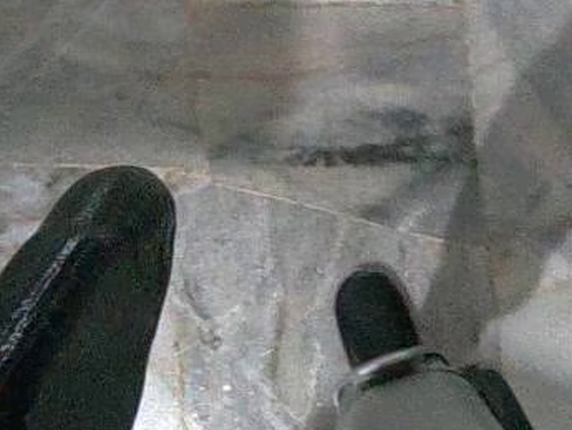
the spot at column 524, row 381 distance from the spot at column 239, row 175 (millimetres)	332
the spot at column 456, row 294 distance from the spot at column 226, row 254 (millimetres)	221
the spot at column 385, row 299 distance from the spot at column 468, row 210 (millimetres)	114
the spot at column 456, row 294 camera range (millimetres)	626
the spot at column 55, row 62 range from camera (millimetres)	657
